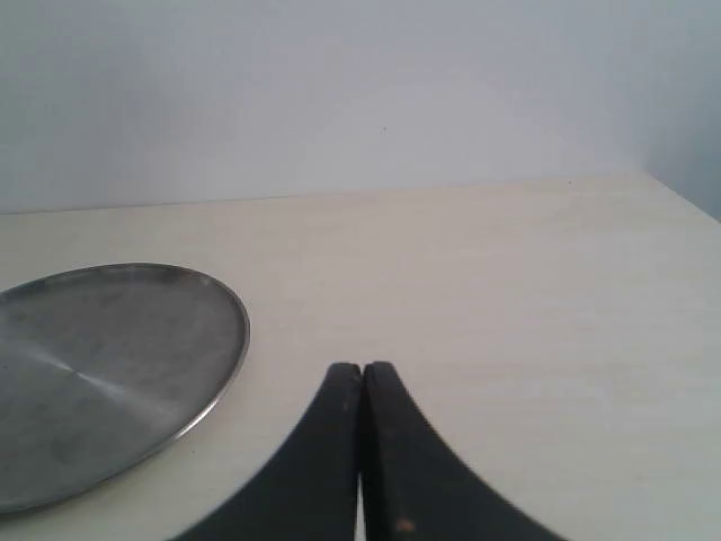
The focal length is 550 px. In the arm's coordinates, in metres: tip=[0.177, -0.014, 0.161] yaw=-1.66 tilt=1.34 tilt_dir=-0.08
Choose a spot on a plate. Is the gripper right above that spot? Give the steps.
Plate: at (103, 365)
Spot straight below the gripper: below the image
Offset right in the image: about -0.218 m
Offset up in the image: about 0.250 m
Image right, in the arm's axes = (cos(yaw), sin(yaw)) = (cos(-1.66), sin(-1.66)) = (-0.089, -0.996)
Image up, in the arm's axes = (-sin(yaw), cos(yaw)) = (0.996, -0.089)
Move = offset right * image right + offset up * image up = -0.218 * (-0.089, -0.996) + 0.250 * (0.996, -0.089) = (0.268, 0.195) m
Goal = tip + move = (0.177, -0.014) + (0.268, 0.195) = (0.445, 0.181) m
Distance to move = sqrt(0.268^2 + 0.195^2) = 0.331 m
Lined up (within 0.02 m)? 0.331 >= 0.02, so no
